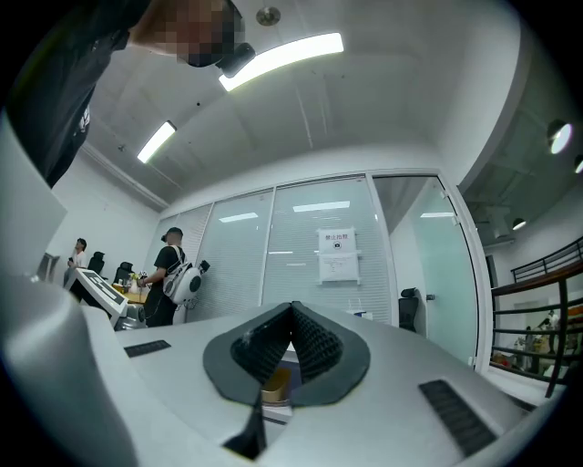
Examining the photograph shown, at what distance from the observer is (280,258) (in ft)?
4.185

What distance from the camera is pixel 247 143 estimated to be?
2.251 meters

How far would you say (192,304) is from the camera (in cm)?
140.5

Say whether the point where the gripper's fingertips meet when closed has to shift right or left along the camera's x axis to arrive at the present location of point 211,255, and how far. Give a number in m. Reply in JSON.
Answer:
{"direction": "left", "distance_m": 1.003}

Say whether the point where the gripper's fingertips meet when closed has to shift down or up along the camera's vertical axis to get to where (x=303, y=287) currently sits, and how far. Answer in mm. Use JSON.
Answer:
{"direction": "down", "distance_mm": 382}

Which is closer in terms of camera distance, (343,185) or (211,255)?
(343,185)

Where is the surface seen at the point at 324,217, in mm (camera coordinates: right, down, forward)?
(312, -171, 1298)

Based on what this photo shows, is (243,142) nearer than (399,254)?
No

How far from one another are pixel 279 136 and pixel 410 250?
2.525 metres

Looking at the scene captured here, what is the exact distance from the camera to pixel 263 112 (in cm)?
175.3

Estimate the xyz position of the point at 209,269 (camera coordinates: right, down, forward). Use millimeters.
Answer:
(-1017, 418, 1519)

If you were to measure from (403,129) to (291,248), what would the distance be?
2.429m

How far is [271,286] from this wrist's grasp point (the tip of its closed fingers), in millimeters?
1170

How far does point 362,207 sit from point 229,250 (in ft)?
4.921

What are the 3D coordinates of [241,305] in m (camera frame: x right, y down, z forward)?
(-0.486, 0.673, 1.210)

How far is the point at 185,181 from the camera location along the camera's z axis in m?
2.906

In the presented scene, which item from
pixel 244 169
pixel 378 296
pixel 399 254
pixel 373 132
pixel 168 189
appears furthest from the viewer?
pixel 168 189

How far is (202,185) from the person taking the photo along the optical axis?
242.1 cm

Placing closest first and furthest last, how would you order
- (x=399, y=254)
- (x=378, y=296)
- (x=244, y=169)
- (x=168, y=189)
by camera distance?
(x=378, y=296), (x=399, y=254), (x=244, y=169), (x=168, y=189)

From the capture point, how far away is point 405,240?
43.23 inches

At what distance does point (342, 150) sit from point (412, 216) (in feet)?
3.892

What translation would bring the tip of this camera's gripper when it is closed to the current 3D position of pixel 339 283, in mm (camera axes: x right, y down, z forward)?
(380, 325, 923)

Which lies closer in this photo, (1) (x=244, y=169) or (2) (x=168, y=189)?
(1) (x=244, y=169)

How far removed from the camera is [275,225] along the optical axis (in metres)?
1.440

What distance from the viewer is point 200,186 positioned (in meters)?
2.438

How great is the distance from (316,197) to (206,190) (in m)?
2.107

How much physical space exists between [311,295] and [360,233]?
2.190 feet
